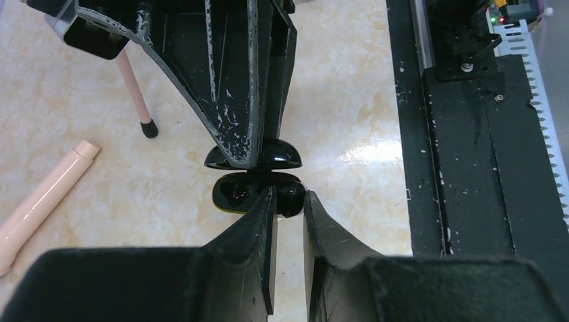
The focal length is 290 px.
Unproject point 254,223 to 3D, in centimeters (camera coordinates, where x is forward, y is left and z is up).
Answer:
(9.8, 1.2, -2.1)

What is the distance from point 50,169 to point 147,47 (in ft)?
1.387

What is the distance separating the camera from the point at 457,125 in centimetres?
34.8

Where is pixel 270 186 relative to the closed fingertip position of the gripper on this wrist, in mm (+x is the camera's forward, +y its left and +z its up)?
(-2, 9, 6)

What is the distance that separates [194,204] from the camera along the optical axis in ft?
1.252

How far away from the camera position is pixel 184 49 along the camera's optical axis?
145 mm

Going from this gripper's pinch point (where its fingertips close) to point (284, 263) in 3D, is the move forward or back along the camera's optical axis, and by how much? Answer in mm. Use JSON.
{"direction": "forward", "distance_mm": 193}

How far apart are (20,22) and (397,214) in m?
0.731

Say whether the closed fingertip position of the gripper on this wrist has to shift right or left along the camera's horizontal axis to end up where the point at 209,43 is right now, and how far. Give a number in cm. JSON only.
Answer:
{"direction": "left", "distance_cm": 3.6}

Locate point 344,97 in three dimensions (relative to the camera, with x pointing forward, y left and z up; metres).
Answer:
(0.385, -0.074, 0.084)

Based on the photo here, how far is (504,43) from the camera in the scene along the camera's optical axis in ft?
1.193

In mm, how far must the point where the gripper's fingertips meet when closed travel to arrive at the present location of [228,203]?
37

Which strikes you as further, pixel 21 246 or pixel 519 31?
pixel 21 246

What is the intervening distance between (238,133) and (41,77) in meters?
0.549

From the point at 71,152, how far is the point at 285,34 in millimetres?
392

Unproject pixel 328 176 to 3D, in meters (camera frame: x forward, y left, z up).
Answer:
(0.361, -0.049, -0.019)

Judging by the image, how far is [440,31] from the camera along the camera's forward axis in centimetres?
37.8

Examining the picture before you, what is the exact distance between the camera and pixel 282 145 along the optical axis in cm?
14.7

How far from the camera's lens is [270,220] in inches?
4.00

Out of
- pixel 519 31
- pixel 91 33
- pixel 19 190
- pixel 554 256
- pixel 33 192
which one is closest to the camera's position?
pixel 91 33

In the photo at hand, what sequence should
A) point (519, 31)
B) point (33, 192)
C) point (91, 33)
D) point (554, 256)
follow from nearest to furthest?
point (91, 33), point (554, 256), point (519, 31), point (33, 192)

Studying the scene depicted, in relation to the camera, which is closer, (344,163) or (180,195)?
(344,163)

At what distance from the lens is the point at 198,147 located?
402 millimetres

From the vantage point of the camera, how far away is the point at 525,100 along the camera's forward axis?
13.32 inches

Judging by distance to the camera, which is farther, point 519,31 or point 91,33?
point 519,31

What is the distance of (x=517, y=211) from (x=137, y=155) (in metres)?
0.481

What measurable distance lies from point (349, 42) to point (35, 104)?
0.518m
